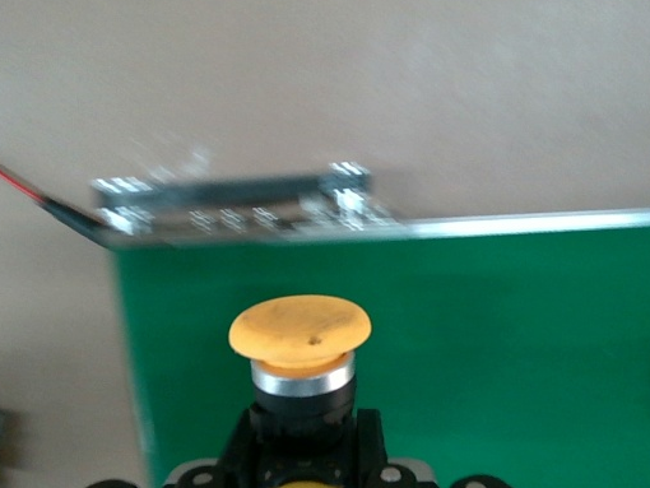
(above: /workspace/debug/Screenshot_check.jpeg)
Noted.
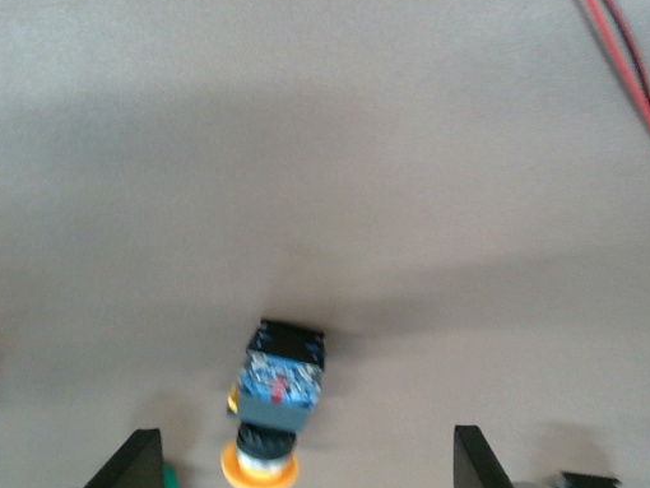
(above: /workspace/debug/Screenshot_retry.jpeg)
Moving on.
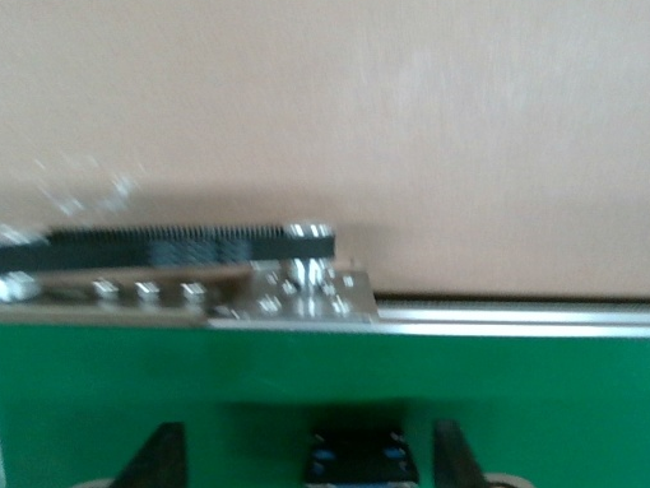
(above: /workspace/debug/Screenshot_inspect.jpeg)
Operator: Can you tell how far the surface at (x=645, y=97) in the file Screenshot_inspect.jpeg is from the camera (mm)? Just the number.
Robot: 211
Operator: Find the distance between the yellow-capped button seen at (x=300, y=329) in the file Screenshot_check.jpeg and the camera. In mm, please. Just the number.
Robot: 143
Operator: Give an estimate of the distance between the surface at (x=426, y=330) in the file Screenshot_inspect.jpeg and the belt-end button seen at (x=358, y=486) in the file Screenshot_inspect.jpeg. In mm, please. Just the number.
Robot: 53
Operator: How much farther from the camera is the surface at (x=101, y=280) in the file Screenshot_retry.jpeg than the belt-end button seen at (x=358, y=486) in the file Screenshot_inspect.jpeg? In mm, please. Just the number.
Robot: 86
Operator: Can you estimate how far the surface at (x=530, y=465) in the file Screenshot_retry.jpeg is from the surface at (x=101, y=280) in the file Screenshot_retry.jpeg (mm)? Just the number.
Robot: 242
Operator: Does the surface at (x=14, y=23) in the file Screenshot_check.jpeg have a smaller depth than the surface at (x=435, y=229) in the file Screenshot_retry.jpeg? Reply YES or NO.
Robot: NO
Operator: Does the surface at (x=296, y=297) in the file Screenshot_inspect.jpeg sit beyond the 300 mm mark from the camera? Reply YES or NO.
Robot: NO
